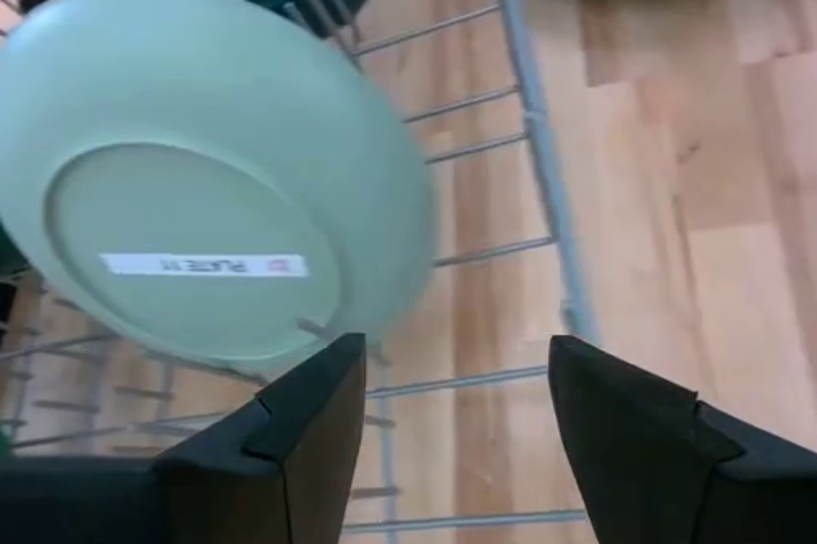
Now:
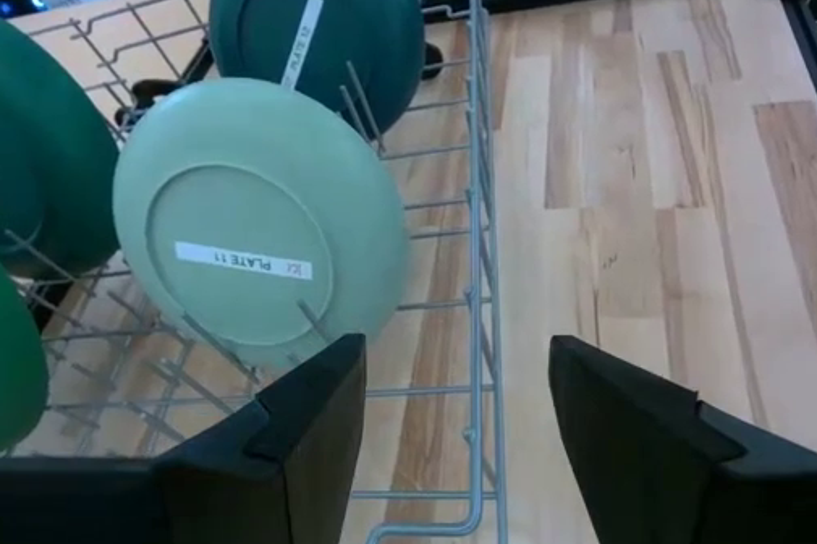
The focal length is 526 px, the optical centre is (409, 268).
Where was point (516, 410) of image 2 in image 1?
hidden
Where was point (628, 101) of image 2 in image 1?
out of view
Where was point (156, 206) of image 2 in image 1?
[53, 211]
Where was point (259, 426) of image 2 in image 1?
on the gripper
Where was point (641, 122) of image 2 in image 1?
out of view
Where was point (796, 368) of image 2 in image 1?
out of view
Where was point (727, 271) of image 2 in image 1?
out of view
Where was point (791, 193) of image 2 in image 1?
out of view
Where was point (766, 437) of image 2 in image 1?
on the gripper
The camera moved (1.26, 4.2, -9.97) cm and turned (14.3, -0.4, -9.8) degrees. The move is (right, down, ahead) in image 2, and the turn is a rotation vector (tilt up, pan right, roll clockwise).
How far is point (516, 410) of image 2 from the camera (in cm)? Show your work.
Same point in image 1: hidden, so can't triangulate
Estimated depth ≈ 35.8 cm
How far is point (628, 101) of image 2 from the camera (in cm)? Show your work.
Same point in image 1: out of view, so can't triangulate
Estimated depth ≈ 50.3 cm
